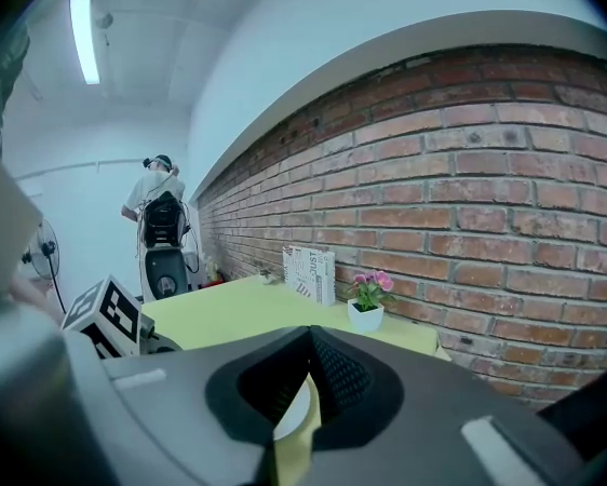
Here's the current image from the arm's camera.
Of the spot at (376,118) and the spot at (285,108), which sits deeper in the scene?

The spot at (285,108)

Farther one, the spot at (214,140) or the spot at (369,356)?

The spot at (214,140)

How far does the spot at (335,301) sit from the spot at (376,118) (mm)?

Around 570 mm

Can you estimate how far the spot at (369,356) is from the spot at (359,356) (mm)?

Around 6 mm

Depth difference? the spot at (277,115) vs. the spot at (359,356). I need it in mm.

Around 460 mm

The spot at (335,301) is less than 960 mm from camera, true? (yes/no)

Yes

Tell me the distance between the spot at (285,108) and the spot at (277,115). I need it in mm.

Around 51 mm

